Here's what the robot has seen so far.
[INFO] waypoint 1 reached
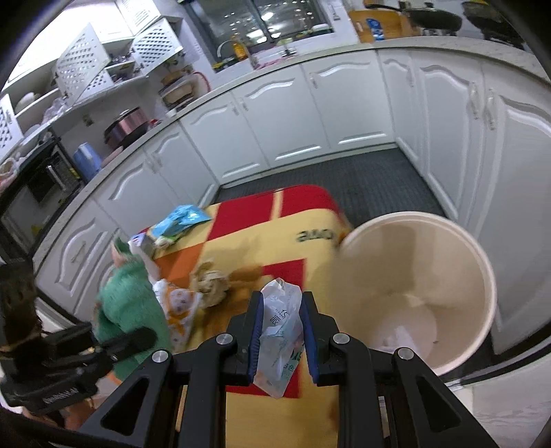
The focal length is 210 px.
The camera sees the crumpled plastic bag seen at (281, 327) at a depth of 10 centimeters.
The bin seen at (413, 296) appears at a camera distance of 41 centimeters.
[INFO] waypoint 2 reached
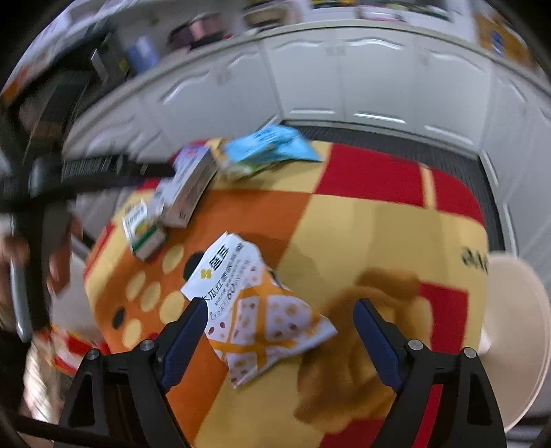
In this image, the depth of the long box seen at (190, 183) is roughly 23 centimeters.
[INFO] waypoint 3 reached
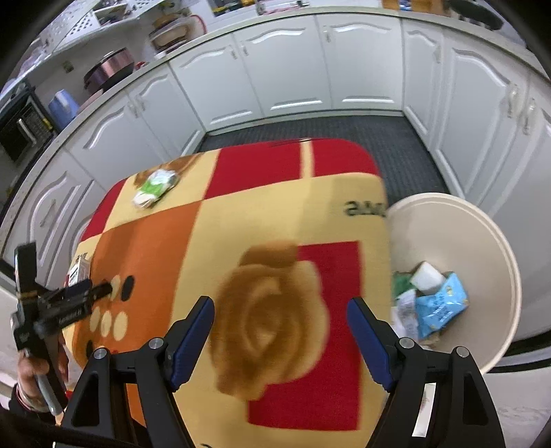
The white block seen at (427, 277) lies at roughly 36 centimeters from the camera.
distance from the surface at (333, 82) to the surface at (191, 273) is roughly 129 centimeters
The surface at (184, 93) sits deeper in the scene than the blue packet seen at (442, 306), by 75 centimeters.
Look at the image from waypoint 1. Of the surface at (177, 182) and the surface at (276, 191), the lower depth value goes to the surface at (276, 191).
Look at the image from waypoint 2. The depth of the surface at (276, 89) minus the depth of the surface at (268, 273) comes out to 102 centimeters.
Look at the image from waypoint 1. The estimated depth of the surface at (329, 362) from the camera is 7 centimeters.
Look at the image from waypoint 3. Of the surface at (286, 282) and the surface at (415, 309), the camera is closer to the surface at (286, 282).
